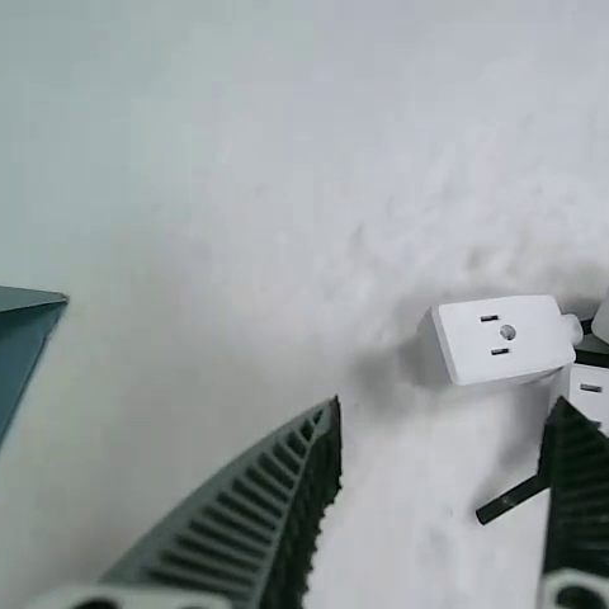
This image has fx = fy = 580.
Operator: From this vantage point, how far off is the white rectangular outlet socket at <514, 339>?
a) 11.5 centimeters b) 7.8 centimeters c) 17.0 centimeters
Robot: c
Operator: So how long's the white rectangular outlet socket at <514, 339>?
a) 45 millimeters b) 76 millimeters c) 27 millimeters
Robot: a
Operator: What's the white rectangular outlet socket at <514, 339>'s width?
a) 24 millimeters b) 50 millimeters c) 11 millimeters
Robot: a
